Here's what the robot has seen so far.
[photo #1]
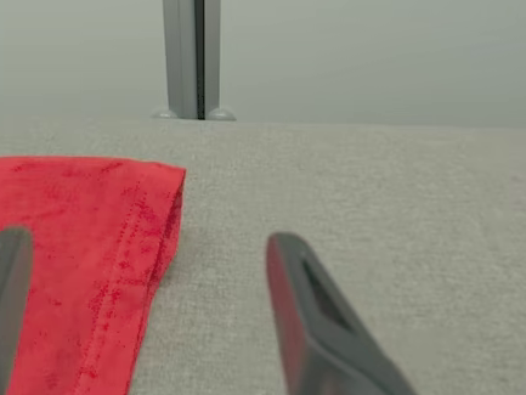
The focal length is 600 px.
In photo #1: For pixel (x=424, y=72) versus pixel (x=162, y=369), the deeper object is pixel (x=424, y=72).
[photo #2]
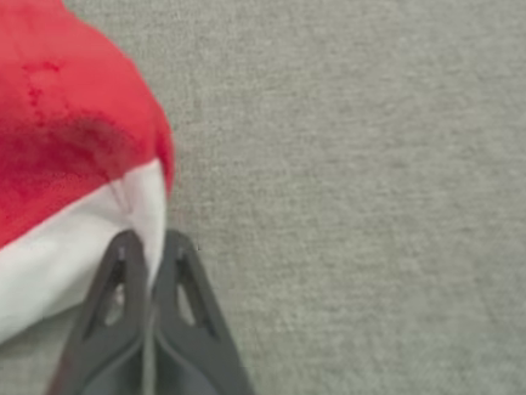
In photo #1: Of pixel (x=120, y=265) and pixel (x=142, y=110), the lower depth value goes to pixel (x=120, y=265).
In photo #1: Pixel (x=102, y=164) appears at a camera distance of 25.8 cm.
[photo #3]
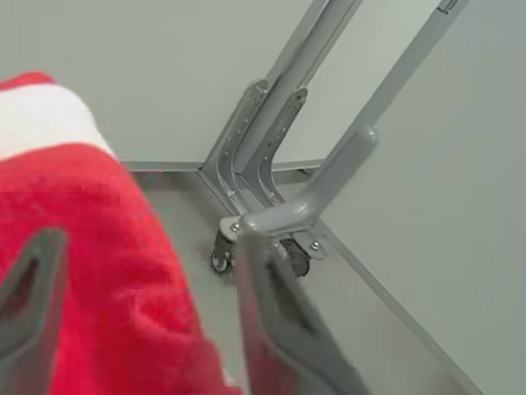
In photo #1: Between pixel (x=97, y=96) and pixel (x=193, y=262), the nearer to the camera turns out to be pixel (x=193, y=262).
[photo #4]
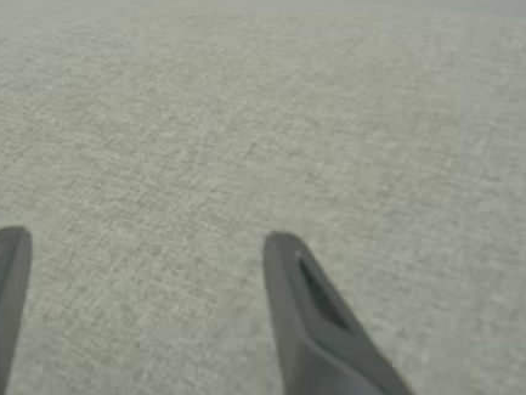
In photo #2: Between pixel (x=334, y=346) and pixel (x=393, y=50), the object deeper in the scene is pixel (x=393, y=50).
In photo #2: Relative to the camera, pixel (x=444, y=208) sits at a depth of 13.5 cm.
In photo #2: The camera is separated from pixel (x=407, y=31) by 17.9 cm.
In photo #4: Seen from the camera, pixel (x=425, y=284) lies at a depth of 13.4 cm.
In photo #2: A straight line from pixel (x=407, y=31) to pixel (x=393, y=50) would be 1.1 cm long.
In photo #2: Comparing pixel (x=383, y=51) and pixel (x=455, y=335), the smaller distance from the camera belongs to pixel (x=455, y=335).
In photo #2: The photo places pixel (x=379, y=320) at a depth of 11.6 cm.
